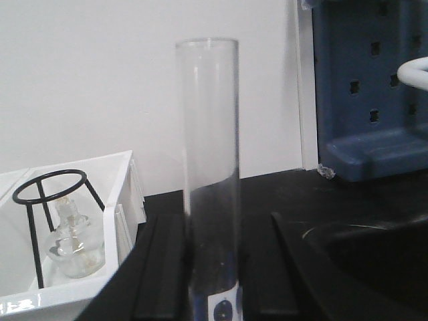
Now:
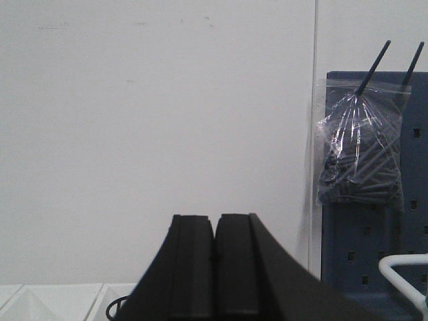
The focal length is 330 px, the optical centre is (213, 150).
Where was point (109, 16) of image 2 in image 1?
out of view
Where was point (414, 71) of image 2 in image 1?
out of view
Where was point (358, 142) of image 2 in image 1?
out of view
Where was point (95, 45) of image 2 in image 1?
out of view
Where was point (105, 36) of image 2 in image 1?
out of view
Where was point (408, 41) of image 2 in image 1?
out of view
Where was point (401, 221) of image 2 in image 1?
[421, 28]
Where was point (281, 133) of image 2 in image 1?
out of view
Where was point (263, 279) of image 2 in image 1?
on the gripper
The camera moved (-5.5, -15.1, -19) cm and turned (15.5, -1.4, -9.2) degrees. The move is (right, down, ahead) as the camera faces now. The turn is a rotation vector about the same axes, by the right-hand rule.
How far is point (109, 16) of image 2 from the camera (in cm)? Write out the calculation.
Match in image 1: out of view, so can't triangulate
Depth ≈ 70.0 cm
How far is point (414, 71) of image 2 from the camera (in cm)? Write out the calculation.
Match in image 1: out of view, so can't triangulate
Depth ≈ 73.0 cm
